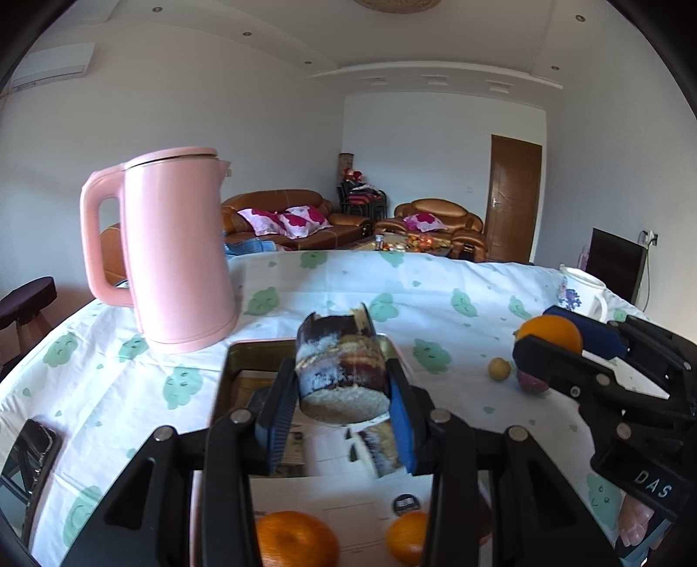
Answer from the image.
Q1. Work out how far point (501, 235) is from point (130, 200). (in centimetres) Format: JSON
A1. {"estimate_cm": 452.0}

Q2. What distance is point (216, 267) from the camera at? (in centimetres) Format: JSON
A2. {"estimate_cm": 28.9}

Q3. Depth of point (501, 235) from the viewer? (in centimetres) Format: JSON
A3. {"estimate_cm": 363.3}

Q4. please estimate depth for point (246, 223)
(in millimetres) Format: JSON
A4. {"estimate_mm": 2328}

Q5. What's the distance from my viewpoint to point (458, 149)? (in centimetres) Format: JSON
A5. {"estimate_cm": 346.2}

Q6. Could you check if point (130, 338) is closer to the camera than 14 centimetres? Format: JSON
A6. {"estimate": false}

